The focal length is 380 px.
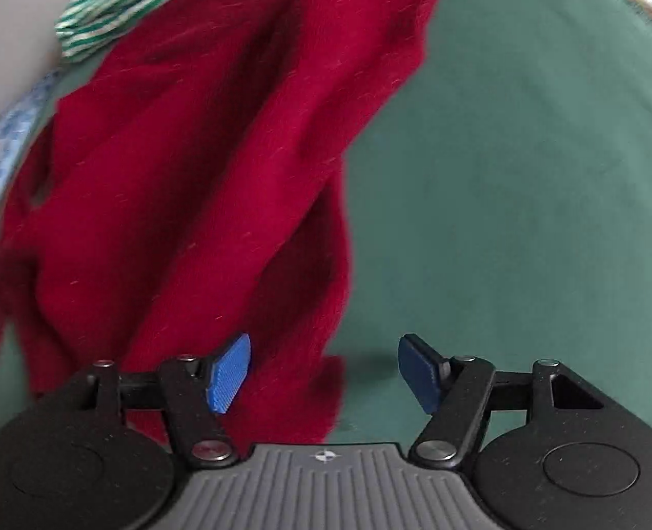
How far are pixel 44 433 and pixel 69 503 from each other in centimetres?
2.1

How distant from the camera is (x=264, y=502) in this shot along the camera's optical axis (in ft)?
0.154

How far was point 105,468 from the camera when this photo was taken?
4.8cm

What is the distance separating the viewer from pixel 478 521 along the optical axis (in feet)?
0.136

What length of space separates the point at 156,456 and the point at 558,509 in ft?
0.210

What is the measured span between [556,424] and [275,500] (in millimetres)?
54

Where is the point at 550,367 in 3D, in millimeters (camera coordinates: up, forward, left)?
(-27, 86, -59)

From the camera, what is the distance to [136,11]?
0.418 metres

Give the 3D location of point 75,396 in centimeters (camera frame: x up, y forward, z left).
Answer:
(-3.1, 7.2, 5.9)

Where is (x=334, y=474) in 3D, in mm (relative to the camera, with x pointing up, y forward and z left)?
(-33, 54, -1)

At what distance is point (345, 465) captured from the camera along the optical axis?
0.056 m

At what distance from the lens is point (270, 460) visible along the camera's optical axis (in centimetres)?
5.7

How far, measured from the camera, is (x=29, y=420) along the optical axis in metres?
0.055

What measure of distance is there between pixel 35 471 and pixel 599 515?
0.089m

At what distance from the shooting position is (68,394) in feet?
0.235

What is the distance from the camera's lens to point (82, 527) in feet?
0.115

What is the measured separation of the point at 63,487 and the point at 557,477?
0.257ft
